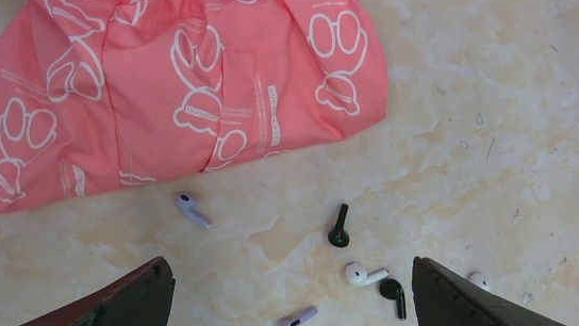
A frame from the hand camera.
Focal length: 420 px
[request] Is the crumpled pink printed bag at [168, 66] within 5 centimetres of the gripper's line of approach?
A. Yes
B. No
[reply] B
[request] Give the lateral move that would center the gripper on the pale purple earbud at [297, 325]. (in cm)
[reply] Right by 0.3 centimetres.
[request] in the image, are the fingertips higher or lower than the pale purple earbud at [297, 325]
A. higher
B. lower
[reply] A
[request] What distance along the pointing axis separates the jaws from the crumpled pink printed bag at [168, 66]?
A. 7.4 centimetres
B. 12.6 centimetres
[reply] B
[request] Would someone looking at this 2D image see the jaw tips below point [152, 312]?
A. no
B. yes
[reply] A
